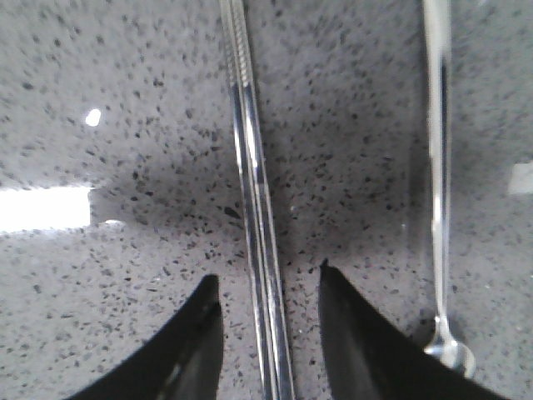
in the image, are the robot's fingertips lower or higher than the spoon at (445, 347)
higher
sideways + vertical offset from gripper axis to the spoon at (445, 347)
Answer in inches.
right: 3.0 inches, then down: 2.2 inches
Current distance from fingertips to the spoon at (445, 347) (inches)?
4.2 inches
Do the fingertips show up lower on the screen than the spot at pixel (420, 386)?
no
